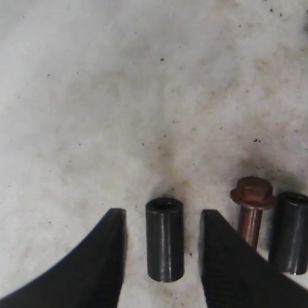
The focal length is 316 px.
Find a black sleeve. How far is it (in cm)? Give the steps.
Position in the image: (165, 239)
Edges: (164, 197), (166, 282)
Size in the image = √((166 − 164)² + (282 − 197)²) = 85 px
True size ≈ 3.8 cm
Depth = focal length × true size / size in the image = 316 × 3.8 / 85 = 14.1 cm
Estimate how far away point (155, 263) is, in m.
0.145
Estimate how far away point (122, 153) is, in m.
0.150
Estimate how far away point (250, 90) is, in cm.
14.7
